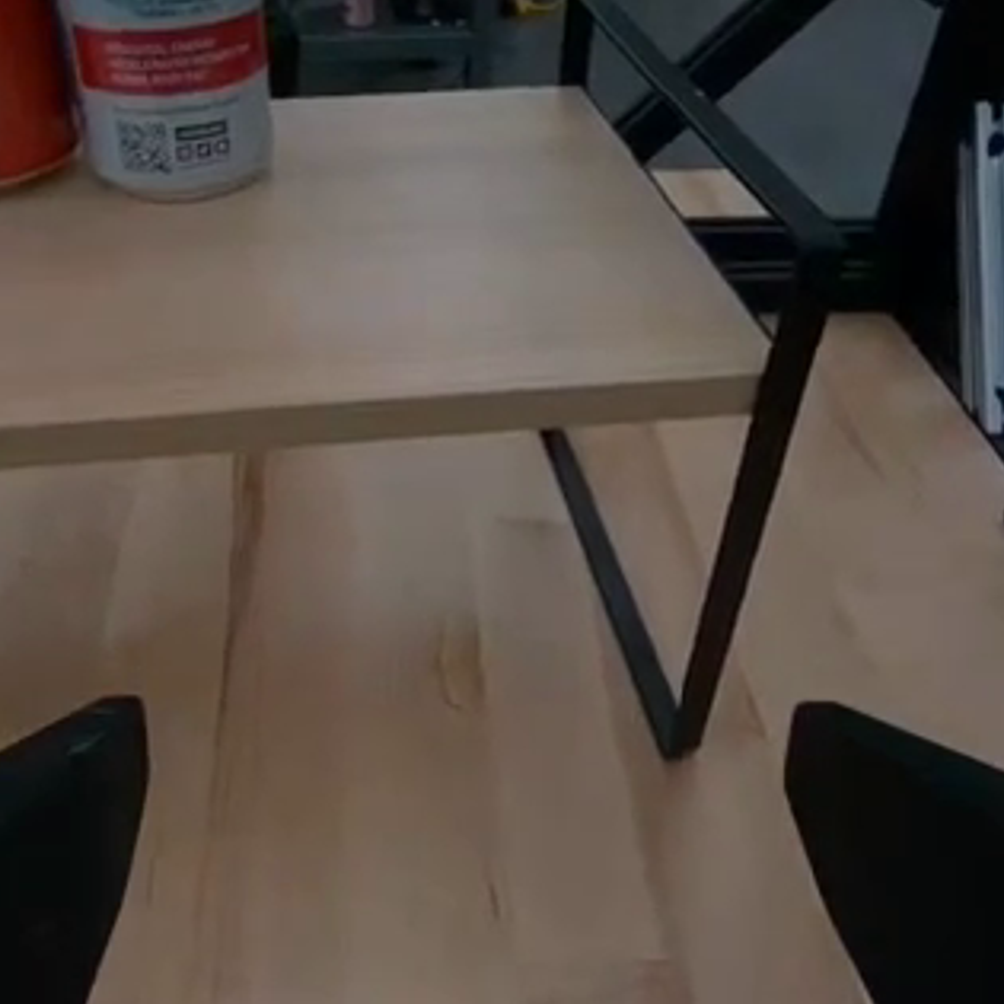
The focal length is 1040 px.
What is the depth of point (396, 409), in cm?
23.7
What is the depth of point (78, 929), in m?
0.088
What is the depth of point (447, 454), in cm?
45.8
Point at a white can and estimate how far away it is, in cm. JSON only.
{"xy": [167, 43], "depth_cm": 28.1}
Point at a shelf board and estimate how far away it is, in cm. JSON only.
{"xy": [451, 282], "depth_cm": 27.5}
